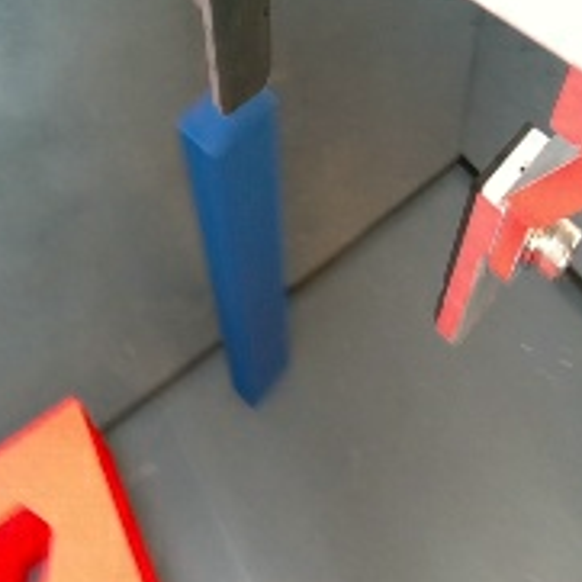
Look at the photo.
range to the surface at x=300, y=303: 33.1 cm
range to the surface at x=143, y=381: 29.3 cm
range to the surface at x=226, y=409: 29.9 cm
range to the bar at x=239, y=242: 21.1 cm
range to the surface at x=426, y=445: 28.5 cm
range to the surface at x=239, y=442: 29.0 cm
